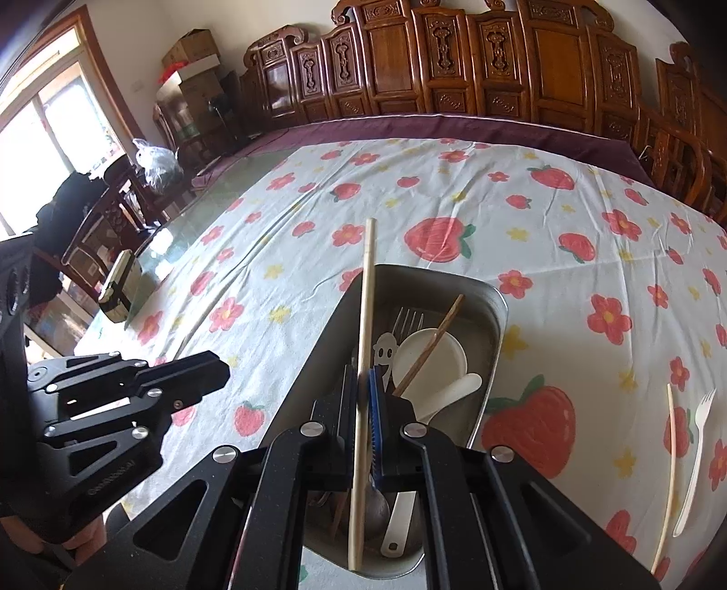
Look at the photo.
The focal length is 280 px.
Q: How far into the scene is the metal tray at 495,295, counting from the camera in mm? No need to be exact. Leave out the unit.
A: 182
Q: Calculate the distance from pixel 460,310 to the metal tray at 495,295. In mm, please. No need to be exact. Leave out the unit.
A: 41
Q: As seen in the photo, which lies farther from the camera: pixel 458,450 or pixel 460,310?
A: pixel 460,310
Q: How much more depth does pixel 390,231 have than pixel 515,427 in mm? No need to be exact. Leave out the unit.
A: 163
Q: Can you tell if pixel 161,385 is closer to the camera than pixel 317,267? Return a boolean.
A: true
